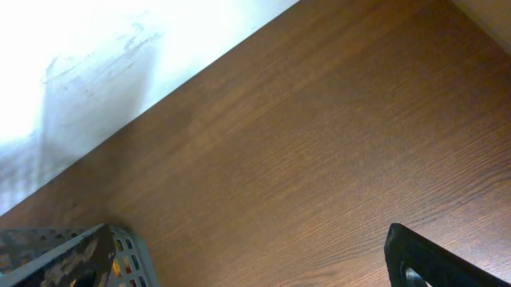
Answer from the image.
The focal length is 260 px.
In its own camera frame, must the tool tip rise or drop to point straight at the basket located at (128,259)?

Down.

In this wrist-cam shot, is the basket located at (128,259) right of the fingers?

Nope.

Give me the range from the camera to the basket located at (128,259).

~43.0 cm.

